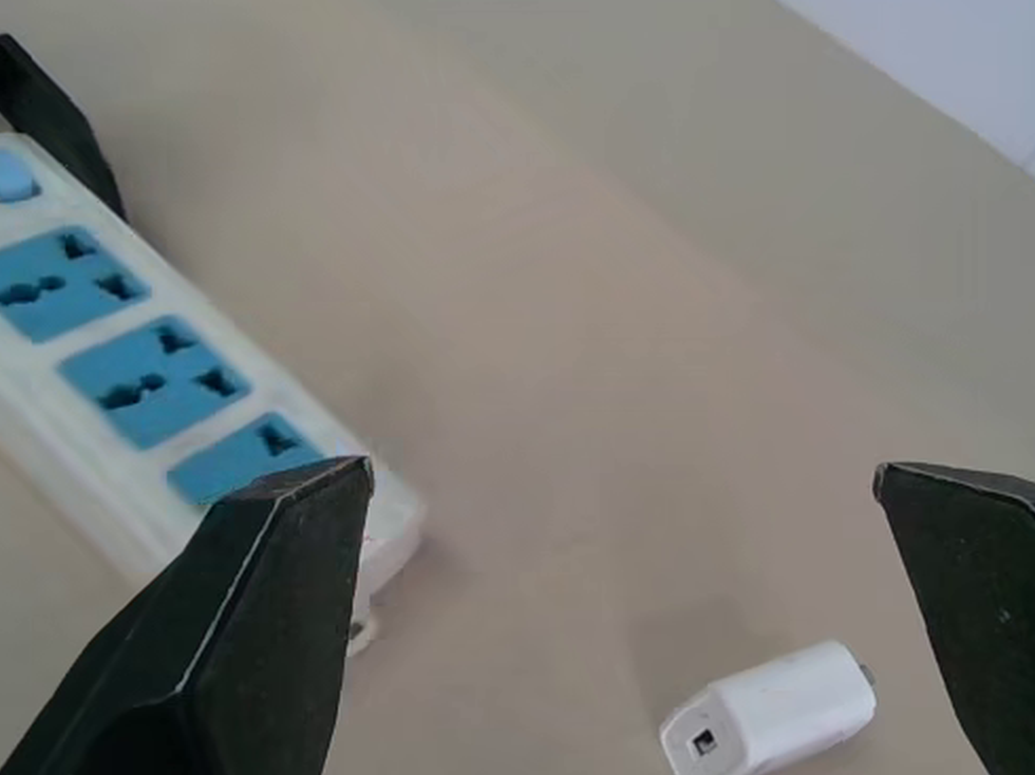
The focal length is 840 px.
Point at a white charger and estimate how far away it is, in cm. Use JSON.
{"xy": [791, 708], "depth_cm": 22.9}
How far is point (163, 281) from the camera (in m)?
0.240
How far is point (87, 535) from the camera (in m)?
0.218
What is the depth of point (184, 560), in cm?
6.8
